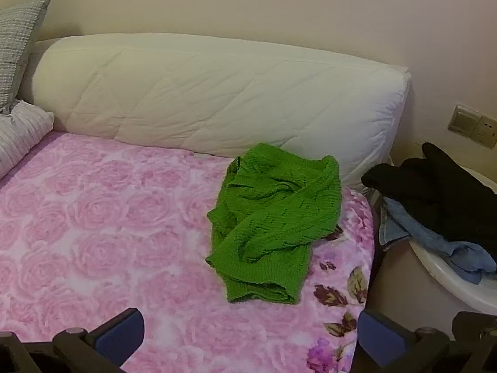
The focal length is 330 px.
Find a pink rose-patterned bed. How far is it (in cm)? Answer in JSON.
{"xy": [81, 237], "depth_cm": 62.5}
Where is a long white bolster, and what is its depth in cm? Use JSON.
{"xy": [213, 91], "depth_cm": 71.9}
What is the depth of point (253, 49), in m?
0.696
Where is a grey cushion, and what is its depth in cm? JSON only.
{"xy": [3, 52], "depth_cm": 66.6}
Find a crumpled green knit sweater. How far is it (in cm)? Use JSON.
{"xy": [274, 223], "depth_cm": 60.0}
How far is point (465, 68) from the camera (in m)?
0.651
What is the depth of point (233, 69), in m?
0.695
